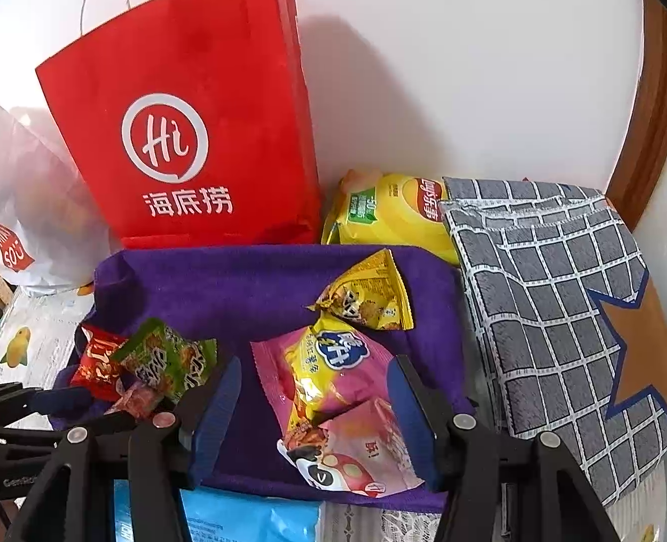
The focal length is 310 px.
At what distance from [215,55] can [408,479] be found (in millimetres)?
275

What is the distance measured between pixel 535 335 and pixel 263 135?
0.261m

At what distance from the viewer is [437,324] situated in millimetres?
225

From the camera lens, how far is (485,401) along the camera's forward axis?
8.34 inches

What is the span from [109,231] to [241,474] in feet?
1.019

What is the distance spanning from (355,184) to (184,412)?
0.288 metres

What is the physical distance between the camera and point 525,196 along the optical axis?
0.939ft

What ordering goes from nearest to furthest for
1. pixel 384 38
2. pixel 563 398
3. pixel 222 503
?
pixel 222 503 < pixel 563 398 < pixel 384 38

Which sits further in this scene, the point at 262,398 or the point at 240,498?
the point at 262,398

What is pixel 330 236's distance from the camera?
0.292 metres

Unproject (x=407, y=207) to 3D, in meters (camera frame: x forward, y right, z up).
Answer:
(0.301, 0.075, 0.064)

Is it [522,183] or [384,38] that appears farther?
[522,183]

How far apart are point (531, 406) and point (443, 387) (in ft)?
0.216

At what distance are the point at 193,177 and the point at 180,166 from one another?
0.050 feet

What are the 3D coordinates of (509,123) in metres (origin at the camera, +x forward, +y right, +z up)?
(0.298, 0.215, 0.179)

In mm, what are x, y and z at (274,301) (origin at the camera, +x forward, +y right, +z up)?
(279, -54, -27)

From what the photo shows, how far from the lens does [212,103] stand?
18.4 centimetres

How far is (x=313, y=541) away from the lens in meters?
0.112

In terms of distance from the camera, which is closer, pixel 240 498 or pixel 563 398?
pixel 240 498

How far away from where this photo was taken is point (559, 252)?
260 mm

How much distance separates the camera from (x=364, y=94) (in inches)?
11.49

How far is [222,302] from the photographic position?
0.919 feet

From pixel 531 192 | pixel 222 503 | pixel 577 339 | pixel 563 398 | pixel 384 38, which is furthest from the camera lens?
pixel 531 192
